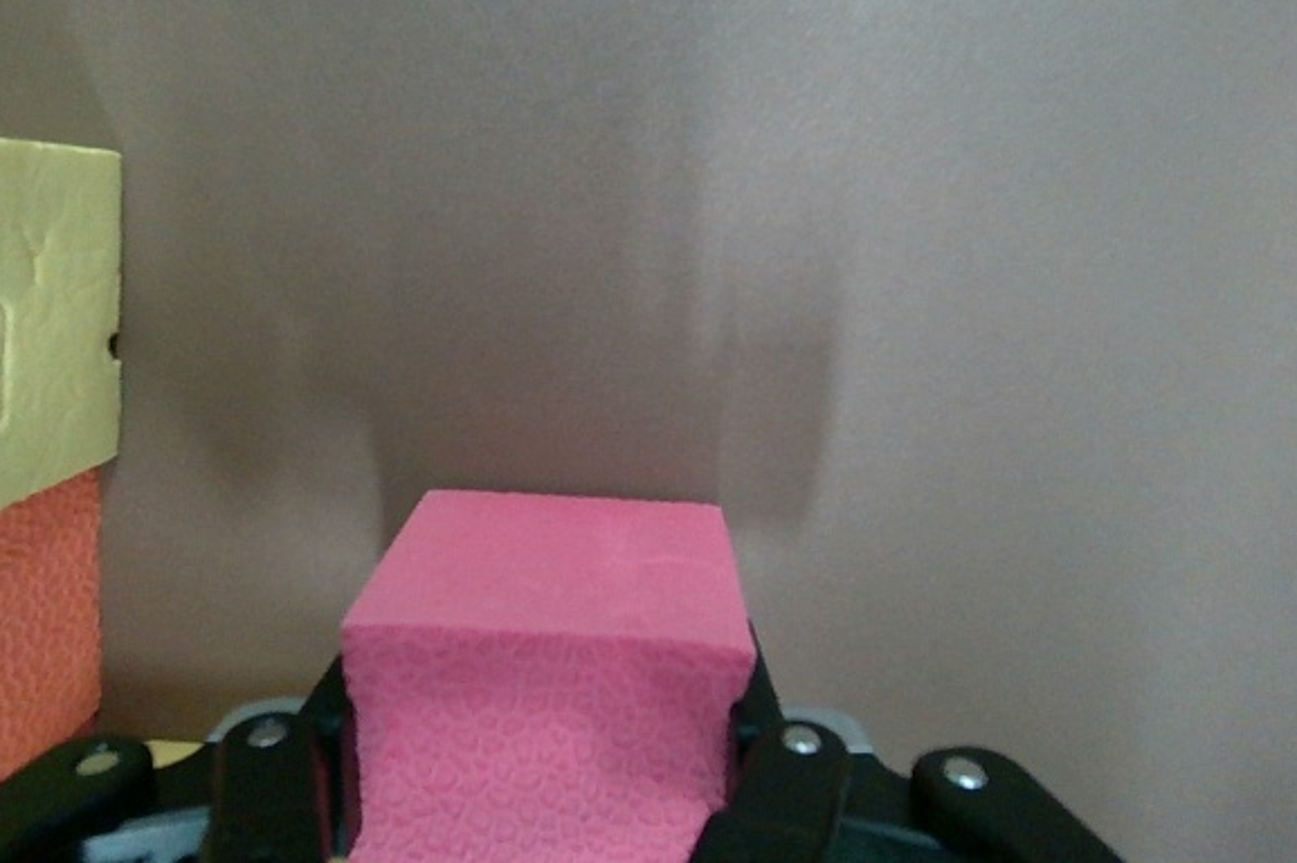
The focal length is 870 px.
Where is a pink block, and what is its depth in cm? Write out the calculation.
Location: (551, 650)
Opposite edges: (349, 689), (742, 689)
Size in the image = 742 - 349 = 393 px
Real size ~ 5.7 cm
Distance from the camera = focal length * real size / size in the image = 870 * 5.7 / 393 = 12.6 cm
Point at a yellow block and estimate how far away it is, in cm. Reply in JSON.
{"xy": [3, 225], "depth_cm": 14.0}
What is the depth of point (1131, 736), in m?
0.189
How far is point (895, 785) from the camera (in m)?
0.112
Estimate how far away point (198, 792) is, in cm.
11.0
